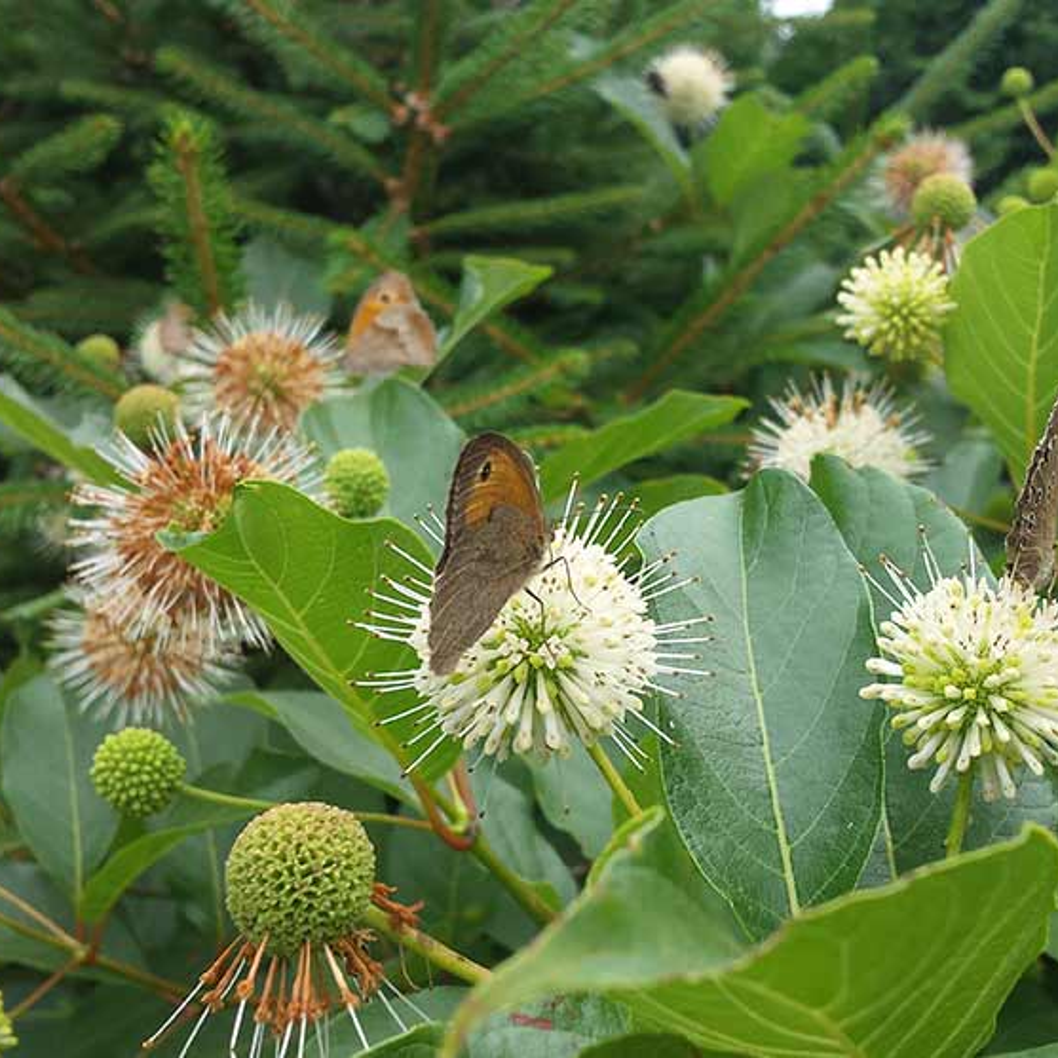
Can I get the width of the green spherical bud at (299, 876)?
1.5 cm
Quick one: depth of the green leaf at (770, 699)?
17.0 cm
what length is the white spherical flower at (547, 646)
3.6 cm
What depth does the camera see the white spherical flower at (547, 646) at?
17.5 cm
Using depth, how far is the green leaf at (770, 699) from the brown butterfly at (483, 546)?
3.4 cm
